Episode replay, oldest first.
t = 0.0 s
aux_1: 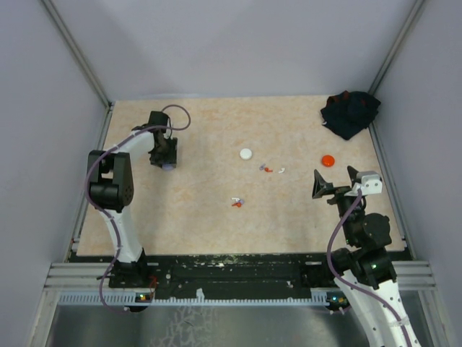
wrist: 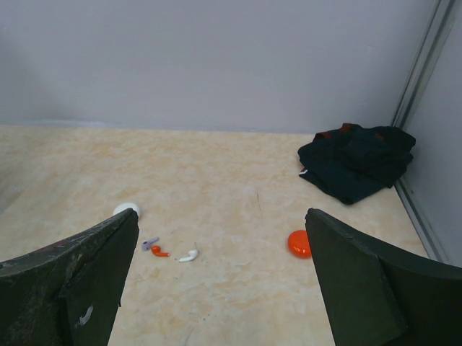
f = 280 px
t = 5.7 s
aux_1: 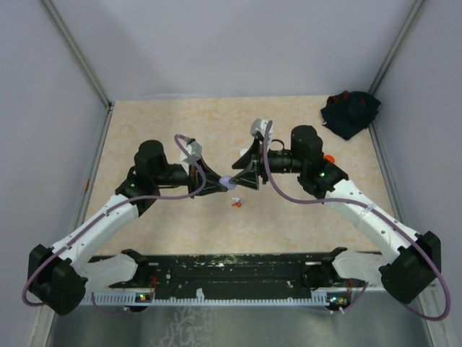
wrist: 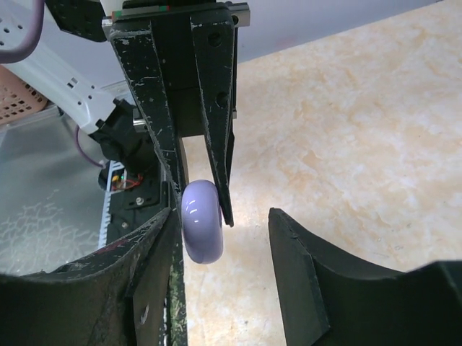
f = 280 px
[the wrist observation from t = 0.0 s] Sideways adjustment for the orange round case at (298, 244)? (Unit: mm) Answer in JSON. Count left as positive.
{"left_mm": -110}
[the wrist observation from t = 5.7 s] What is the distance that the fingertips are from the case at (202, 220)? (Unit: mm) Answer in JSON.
{"result_mm": 12}
